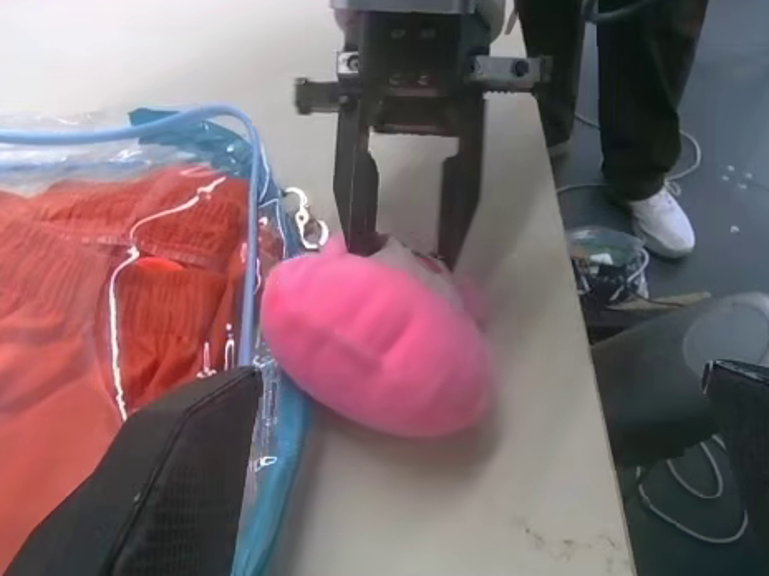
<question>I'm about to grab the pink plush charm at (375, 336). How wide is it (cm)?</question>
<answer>About 6.6 centimeters.</answer>
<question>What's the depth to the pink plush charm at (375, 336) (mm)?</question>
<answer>I'd say 213 millimeters.</answer>
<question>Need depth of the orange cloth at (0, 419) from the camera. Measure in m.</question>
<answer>Estimated at 0.228 meters.</answer>
